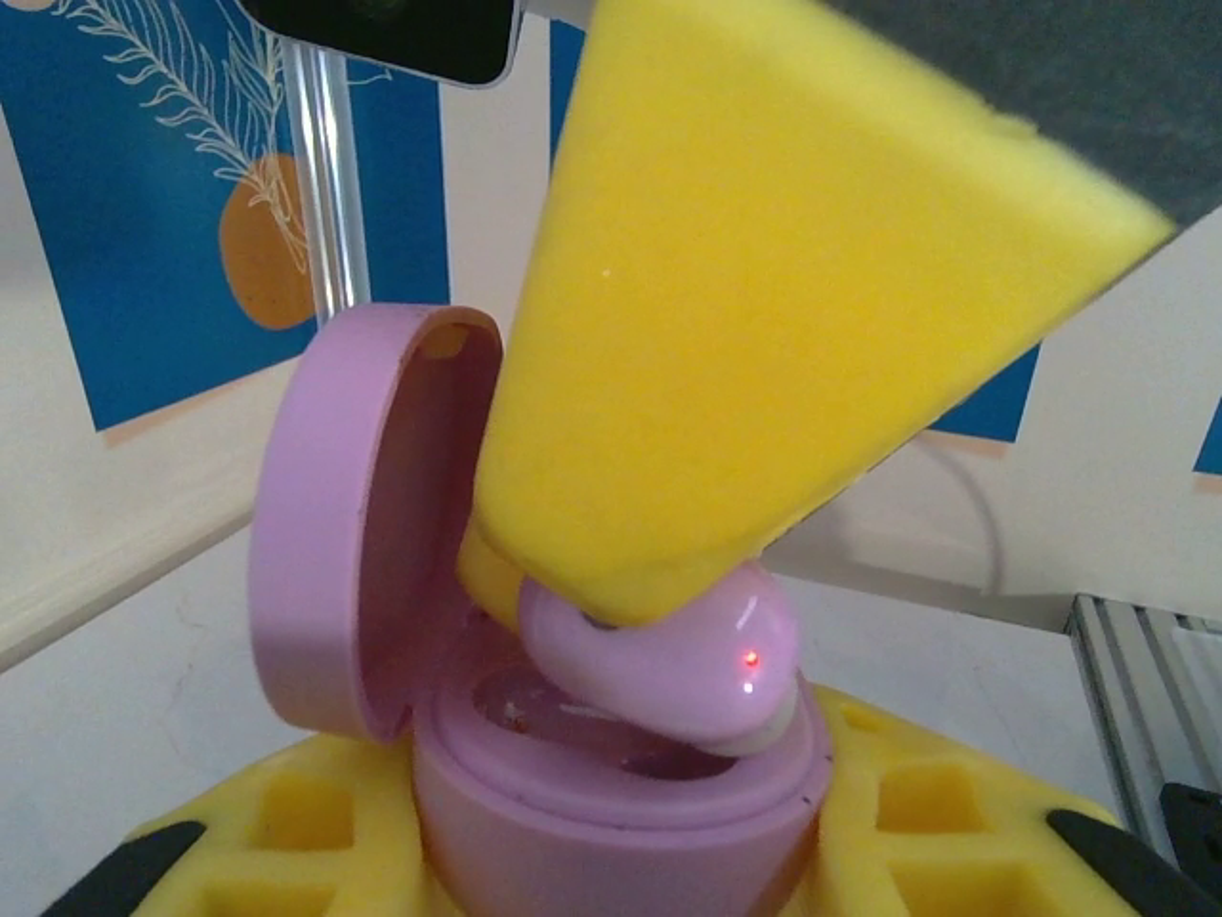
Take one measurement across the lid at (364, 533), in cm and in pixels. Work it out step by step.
Real size ≈ 3.5 cm
Edge pixels: (339, 731), (393, 307)
Size in pixels = √((393 - 339)² + (731 - 307)²) = 427 px
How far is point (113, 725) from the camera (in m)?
0.47
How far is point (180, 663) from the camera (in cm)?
52.6
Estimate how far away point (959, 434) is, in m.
0.62
